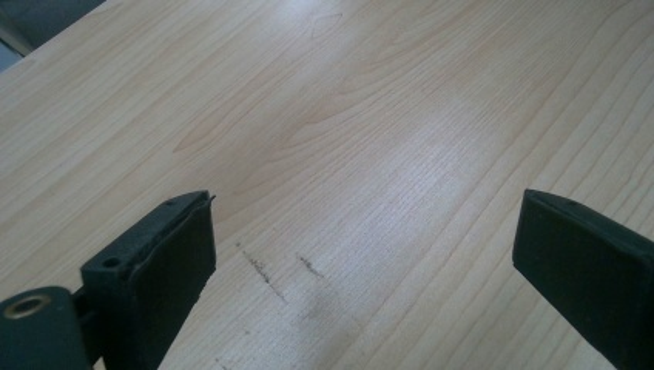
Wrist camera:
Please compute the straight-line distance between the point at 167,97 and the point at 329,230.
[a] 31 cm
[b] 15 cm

[b] 15 cm

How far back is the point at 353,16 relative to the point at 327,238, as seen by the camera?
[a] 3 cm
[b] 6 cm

[b] 6 cm

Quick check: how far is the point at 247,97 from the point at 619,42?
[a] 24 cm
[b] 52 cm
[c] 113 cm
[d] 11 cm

[a] 24 cm

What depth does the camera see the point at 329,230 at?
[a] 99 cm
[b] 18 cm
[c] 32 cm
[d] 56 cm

[b] 18 cm

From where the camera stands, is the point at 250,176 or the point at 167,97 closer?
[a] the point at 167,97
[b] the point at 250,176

[b] the point at 250,176

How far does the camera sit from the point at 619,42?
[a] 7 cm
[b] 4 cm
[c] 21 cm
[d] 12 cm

[c] 21 cm

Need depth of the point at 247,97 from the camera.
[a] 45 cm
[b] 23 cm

[b] 23 cm

